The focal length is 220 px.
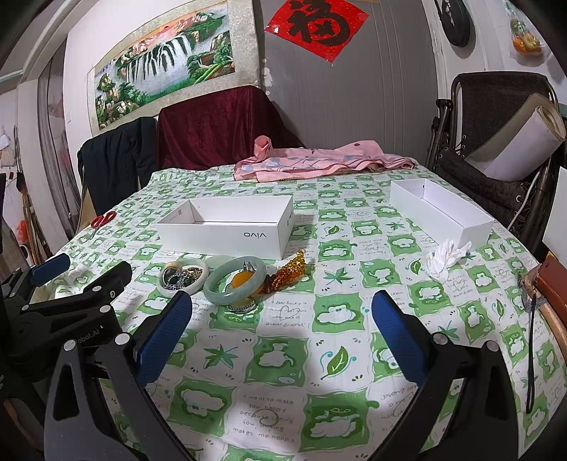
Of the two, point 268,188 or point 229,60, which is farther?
point 229,60

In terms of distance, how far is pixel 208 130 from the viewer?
2.268 feet

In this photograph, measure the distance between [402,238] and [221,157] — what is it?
0.658 m

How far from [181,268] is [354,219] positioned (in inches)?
10.13

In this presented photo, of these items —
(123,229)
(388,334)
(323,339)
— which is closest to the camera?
(388,334)

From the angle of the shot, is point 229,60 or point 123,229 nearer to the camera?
point 123,229

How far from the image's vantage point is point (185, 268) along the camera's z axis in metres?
0.252

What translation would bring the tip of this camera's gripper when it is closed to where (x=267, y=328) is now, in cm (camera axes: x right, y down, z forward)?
(-1.3, 4.5, 4.5)

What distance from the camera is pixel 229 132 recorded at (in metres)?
0.683

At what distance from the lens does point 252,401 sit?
115 mm

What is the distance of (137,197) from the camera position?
0.584 metres

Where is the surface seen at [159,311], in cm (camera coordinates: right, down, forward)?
(-12.9, 8.3, 19.4)

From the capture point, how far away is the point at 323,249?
0.873 ft

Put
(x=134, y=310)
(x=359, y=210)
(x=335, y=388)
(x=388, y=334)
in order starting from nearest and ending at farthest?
(x=388, y=334) < (x=335, y=388) < (x=134, y=310) < (x=359, y=210)

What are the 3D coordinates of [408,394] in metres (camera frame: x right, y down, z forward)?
(0.088, 0.111, 0.099)

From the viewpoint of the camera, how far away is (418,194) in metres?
0.360

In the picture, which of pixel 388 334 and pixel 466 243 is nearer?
pixel 388 334

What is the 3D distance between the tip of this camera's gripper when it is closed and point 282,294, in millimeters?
83

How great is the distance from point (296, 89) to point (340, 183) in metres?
0.560

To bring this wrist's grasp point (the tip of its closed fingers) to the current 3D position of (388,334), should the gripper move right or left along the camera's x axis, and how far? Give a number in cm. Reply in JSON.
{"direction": "right", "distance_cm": 4.9}

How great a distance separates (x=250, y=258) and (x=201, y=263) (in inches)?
2.76

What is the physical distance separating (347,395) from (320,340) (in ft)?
0.173

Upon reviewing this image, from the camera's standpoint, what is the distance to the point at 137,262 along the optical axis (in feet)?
0.902

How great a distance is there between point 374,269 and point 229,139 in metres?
0.661

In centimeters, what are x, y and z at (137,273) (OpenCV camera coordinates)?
(-20.0, 5.7, 25.2)

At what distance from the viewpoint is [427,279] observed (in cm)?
19.3

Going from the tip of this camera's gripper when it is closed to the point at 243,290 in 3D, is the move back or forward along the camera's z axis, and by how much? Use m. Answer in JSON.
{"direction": "forward", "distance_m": 0.060}
